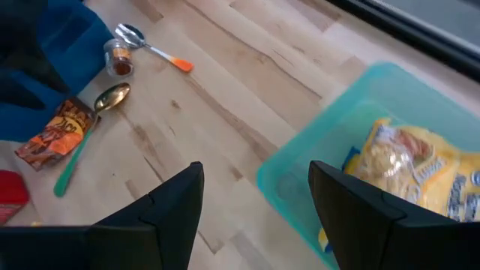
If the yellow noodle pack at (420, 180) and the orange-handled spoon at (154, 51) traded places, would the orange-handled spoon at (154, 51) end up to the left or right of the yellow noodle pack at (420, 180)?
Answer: right
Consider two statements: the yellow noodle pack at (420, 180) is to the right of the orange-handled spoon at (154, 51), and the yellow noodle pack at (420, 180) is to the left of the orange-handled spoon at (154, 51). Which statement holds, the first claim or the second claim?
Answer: the first claim
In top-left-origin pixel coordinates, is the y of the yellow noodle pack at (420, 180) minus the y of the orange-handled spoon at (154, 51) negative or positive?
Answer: positive
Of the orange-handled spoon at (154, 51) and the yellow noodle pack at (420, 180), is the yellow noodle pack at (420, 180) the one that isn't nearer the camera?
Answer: no
